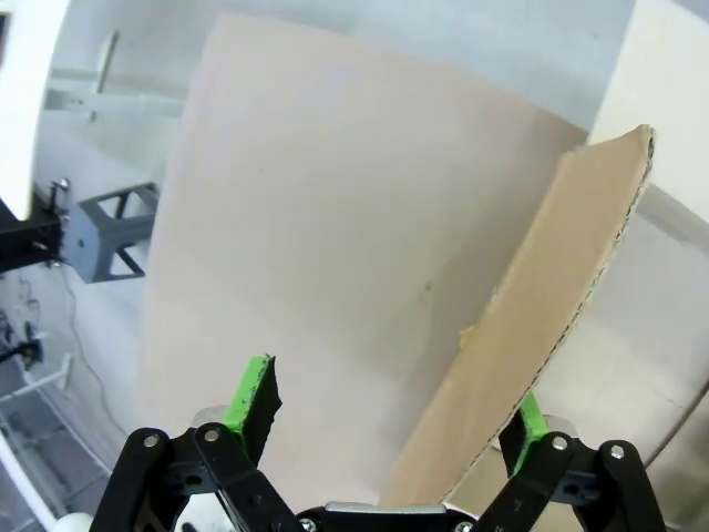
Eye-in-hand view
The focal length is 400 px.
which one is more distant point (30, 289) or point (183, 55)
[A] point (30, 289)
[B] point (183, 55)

A

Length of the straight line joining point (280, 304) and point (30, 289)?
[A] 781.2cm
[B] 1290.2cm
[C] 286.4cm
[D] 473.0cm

C

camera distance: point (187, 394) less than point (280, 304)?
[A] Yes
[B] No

B

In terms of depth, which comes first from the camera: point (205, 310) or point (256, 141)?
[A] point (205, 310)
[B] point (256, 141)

B

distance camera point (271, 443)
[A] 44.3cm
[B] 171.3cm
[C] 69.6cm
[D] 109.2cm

A

